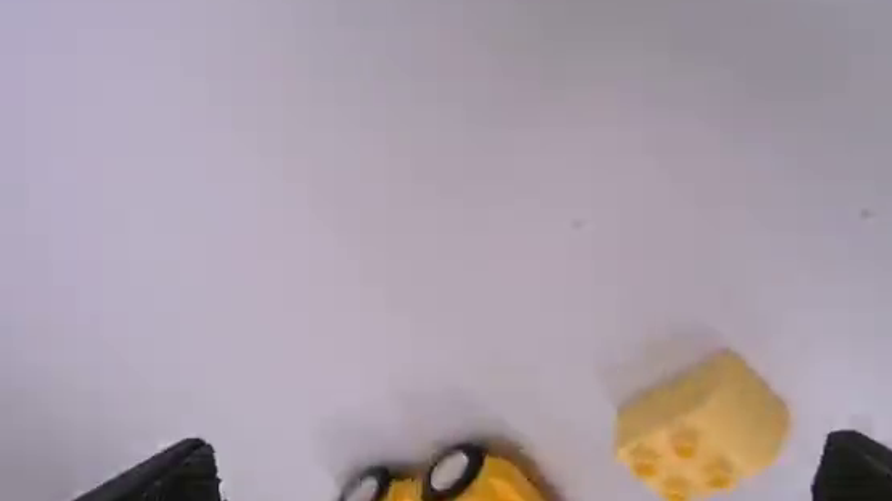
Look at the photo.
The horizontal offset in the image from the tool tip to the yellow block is 5.6 cm to the right.
